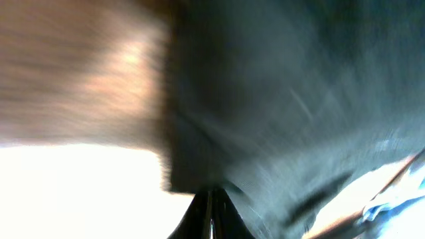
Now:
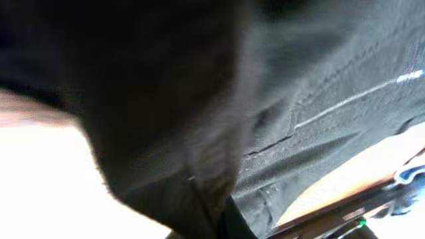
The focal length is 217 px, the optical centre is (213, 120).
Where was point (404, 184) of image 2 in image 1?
[369, 221]
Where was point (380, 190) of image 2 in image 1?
[351, 226]
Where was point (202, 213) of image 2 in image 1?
on the gripper
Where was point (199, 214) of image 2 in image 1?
on the gripper
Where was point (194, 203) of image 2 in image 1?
on the gripper
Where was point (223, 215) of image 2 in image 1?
on the gripper
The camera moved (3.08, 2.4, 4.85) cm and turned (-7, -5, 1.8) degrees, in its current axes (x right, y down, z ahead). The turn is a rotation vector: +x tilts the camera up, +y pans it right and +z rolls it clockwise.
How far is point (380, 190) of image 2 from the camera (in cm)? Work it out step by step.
Same point in image 1: (351, 226)
Lens distortion: small
Without the rotation = (351, 226) rotated by (7, 5, -1.8) degrees = (374, 196)
Parallax in x = 374 - 380 = -6 px, too small to triangulate
Depth ≈ 35.0 cm
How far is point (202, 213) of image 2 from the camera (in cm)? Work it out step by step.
Same point in image 1: it moves with the camera, so can't triangulate
Depth ≈ 6.7 cm
